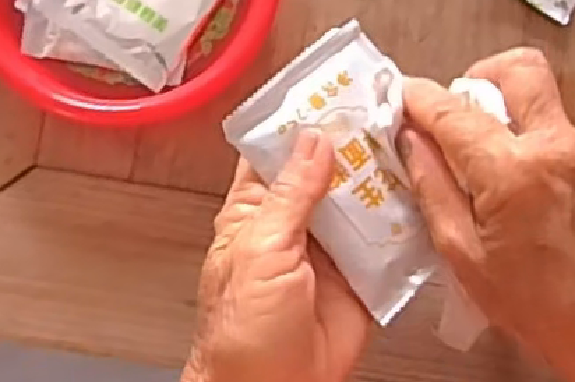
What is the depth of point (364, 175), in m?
0.343
